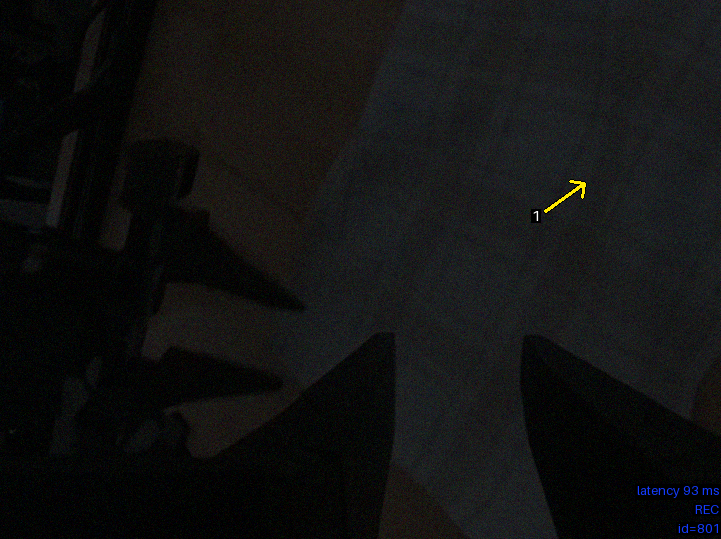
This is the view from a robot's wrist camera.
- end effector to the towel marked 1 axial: 12.4 cm
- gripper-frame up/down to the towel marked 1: 1.0 cm up
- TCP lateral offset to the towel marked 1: 6.4 cm right
